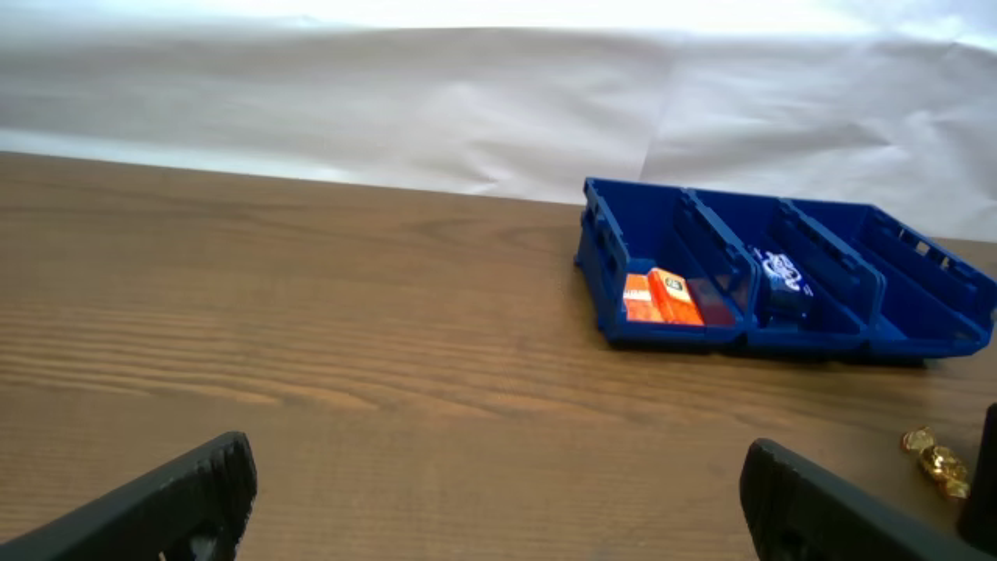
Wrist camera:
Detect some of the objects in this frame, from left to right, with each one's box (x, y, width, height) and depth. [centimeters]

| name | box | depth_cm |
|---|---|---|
| blue plastic bin | [576, 178, 421, 180] | 37.0 |
| orange box | [623, 268, 81, 58] | 41.3 |

